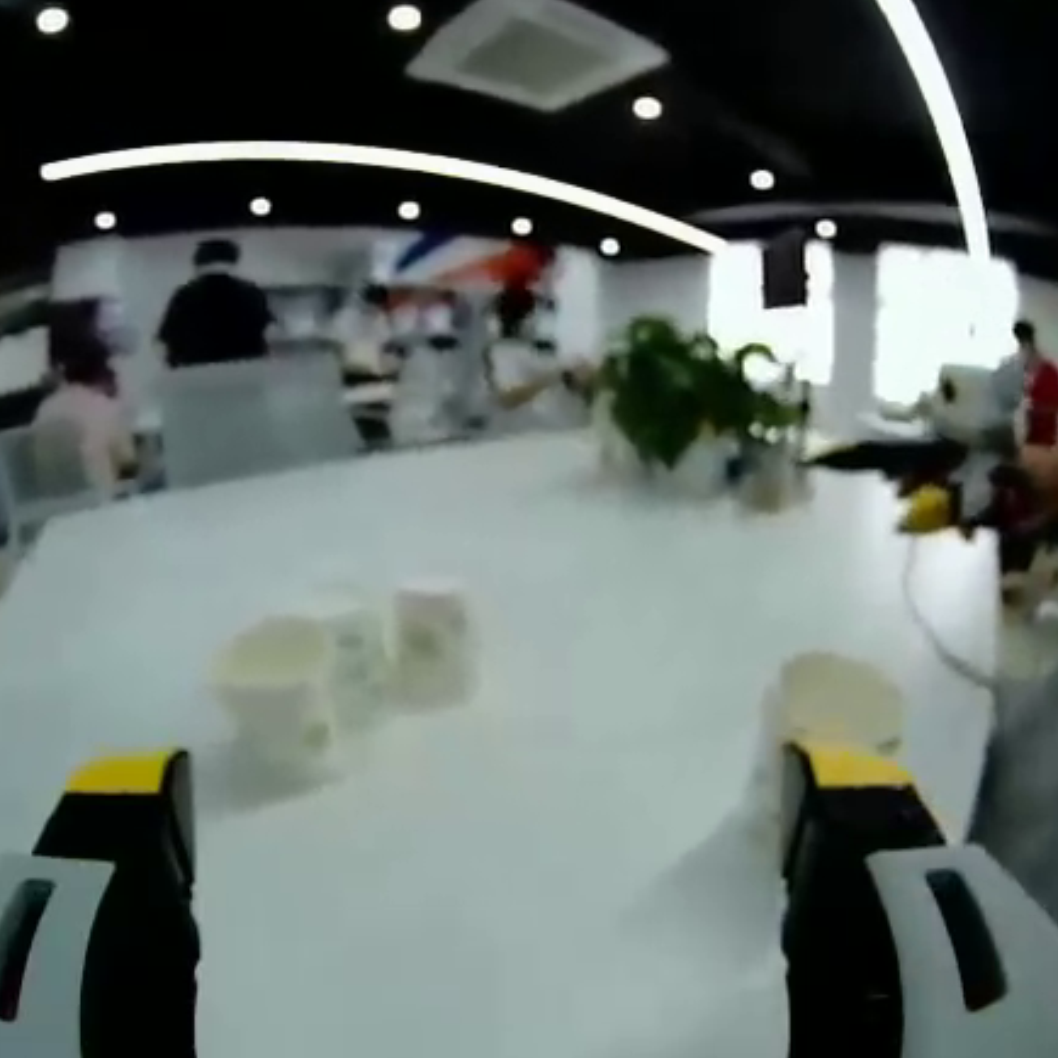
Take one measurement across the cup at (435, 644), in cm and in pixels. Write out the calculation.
True size ≈ 5.2 cm
Opposite edges: (397, 644), (475, 644)
Size in pixels = 475 - 397 = 78 px
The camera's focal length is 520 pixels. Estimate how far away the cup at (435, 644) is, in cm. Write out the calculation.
Depth = focal length · true size / size in pixels = 520 · 5.2 / 78 = 34.7 cm
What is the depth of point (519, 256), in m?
5.720
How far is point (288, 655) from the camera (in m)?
0.276
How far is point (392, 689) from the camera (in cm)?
34.6
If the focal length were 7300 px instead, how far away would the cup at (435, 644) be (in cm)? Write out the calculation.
Depth = focal length · true size / size in pixels = 7300 · 5.2 / 78 = 486.7 cm
